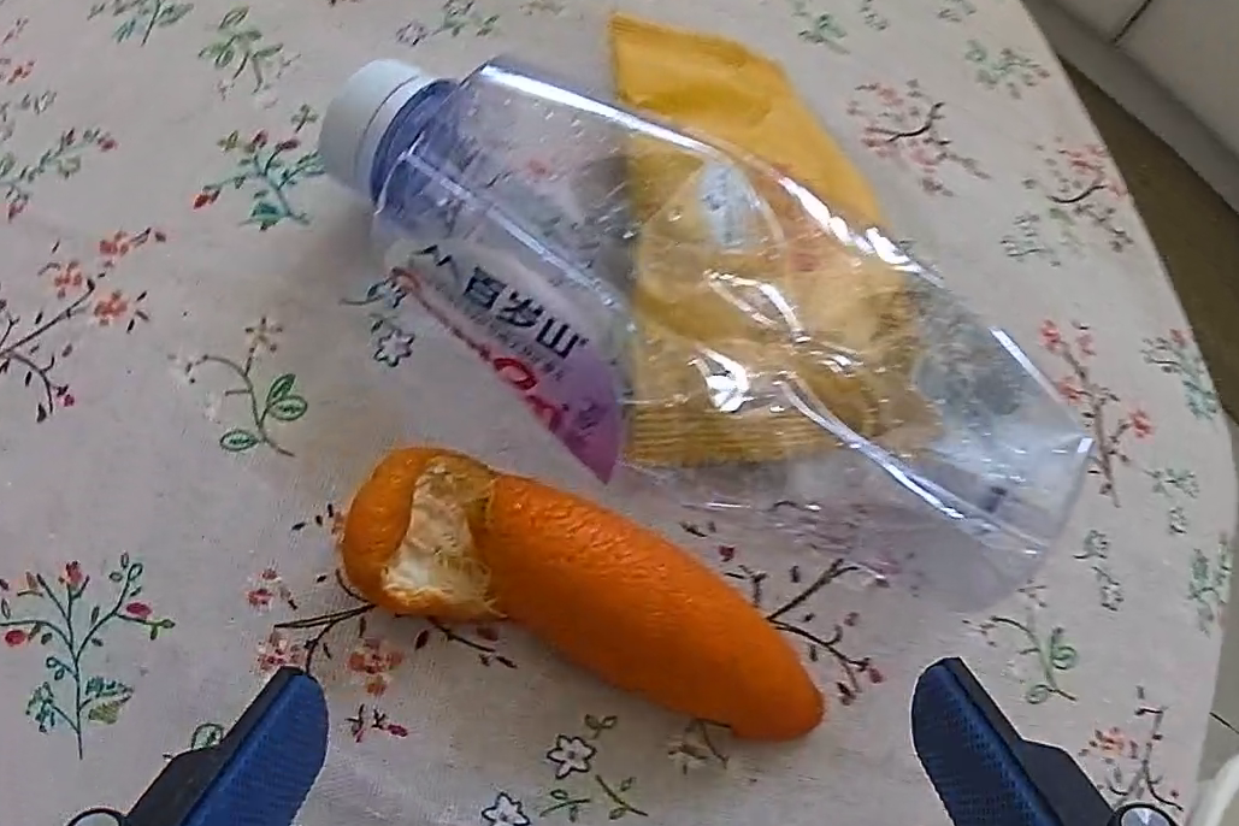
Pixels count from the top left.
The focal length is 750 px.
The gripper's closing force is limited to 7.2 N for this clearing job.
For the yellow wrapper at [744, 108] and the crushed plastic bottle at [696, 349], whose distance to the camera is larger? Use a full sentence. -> Of the two, the yellow wrapper at [744, 108] and the crushed plastic bottle at [696, 349], the farther is the yellow wrapper.
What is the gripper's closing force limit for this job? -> The closing force limit is 7.2 N.
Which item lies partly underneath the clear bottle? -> A yellow wrapper lies partly underneath the bottle.
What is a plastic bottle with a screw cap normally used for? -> It is normally used for holding and carrying drinks such as water.
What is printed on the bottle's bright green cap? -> The bottle's cap is white, not bright green, and no printing can be made out on it.
